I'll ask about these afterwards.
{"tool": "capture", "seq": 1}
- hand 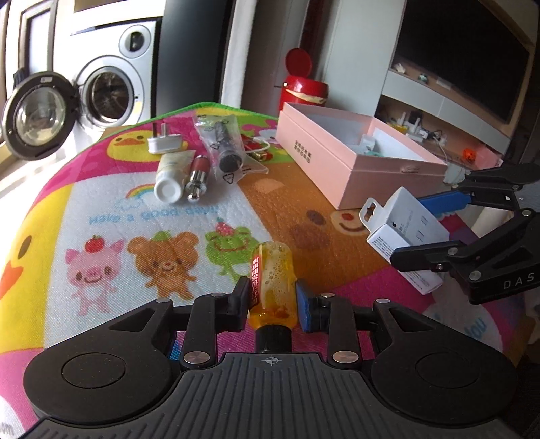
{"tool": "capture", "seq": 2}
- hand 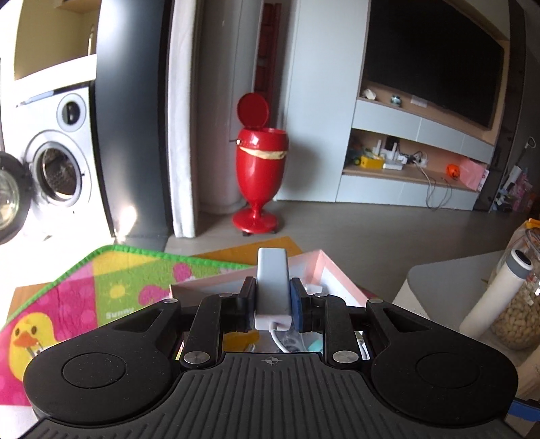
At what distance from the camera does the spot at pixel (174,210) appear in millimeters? 1188 millimeters
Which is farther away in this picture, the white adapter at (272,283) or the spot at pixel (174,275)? the spot at pixel (174,275)
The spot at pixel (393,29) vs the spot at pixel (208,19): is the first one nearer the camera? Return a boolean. false
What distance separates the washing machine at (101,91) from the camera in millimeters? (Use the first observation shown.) 1126 millimeters
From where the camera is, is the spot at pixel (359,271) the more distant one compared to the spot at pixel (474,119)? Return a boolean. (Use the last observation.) false
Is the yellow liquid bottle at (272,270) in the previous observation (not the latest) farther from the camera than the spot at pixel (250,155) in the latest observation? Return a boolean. false
